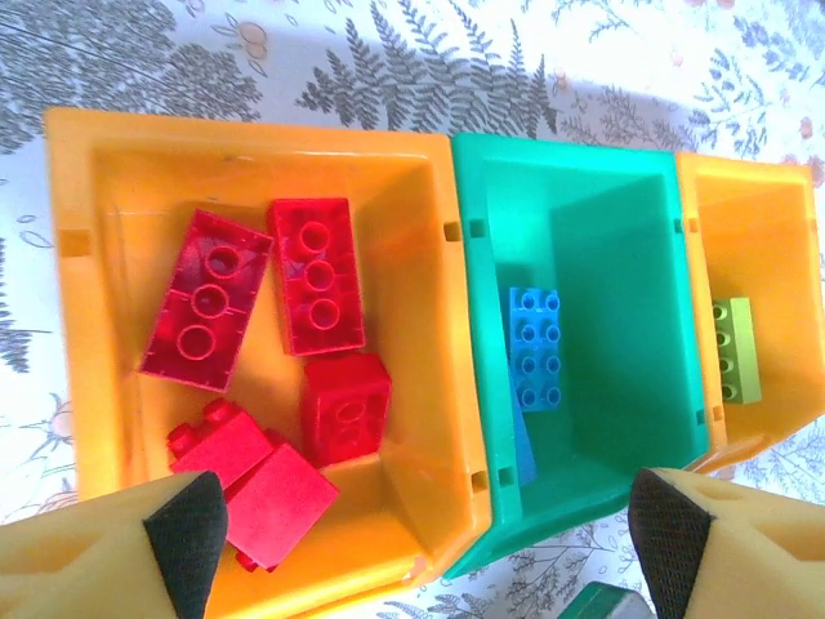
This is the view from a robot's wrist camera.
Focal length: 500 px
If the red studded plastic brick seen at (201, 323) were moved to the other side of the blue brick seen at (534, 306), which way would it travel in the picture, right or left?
Right.
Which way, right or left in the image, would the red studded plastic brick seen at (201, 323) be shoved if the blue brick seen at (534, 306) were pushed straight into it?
Left.
